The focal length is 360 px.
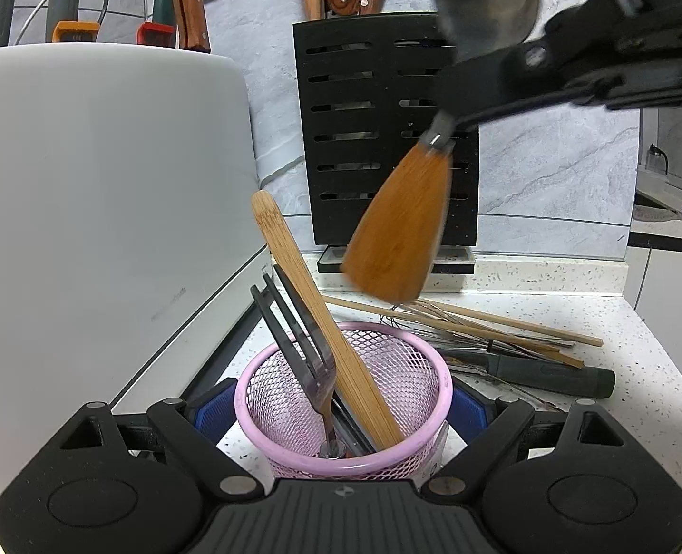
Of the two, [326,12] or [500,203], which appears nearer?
[326,12]

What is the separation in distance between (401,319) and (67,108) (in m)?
0.331

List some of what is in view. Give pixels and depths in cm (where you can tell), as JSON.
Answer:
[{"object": "black knife block", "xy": [366, 123], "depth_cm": 29.8}, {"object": "large white appliance", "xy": [81, 208], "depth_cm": 14.9}, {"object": "bamboo spatula", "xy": [298, 282], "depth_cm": 13.1}, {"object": "blurred spoon handle", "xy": [399, 228], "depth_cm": 12.5}, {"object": "whisk", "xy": [425, 311], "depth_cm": 35.4}, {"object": "pink mesh cup", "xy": [404, 375]}]

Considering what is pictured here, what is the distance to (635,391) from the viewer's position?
20.9cm

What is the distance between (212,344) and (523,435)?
26.7 centimetres

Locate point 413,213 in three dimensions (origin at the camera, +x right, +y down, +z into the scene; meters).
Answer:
(0.026, -0.023, 0.123)

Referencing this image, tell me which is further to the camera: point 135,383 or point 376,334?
point 135,383

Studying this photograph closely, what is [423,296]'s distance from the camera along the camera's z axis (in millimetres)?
390

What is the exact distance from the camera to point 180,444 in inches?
2.70

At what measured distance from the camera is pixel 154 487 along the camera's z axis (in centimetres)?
5.0

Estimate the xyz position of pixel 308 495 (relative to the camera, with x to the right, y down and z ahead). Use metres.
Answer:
(-0.006, 0.039, 0.054)

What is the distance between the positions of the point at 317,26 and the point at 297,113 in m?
0.105

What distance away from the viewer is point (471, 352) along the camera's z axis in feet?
0.873

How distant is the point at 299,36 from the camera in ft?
0.884

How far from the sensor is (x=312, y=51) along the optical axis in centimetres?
27.8

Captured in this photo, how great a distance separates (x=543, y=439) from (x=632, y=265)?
1024 mm

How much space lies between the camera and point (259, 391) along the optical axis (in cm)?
14.2

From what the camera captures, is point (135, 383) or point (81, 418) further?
point (135, 383)
